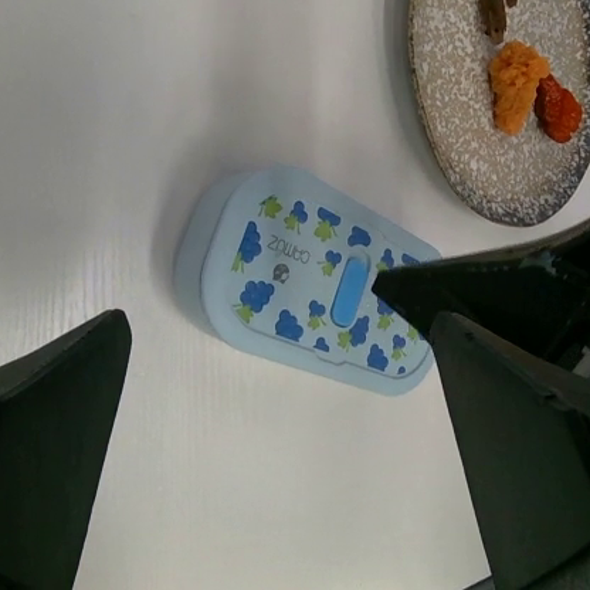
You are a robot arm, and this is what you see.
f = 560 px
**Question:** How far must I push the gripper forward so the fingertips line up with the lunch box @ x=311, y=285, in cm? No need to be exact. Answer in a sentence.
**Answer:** For the fingertips to be even with the lunch box @ x=311, y=285, the arm must advance 10 centimetres.

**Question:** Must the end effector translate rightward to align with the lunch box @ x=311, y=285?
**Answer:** yep

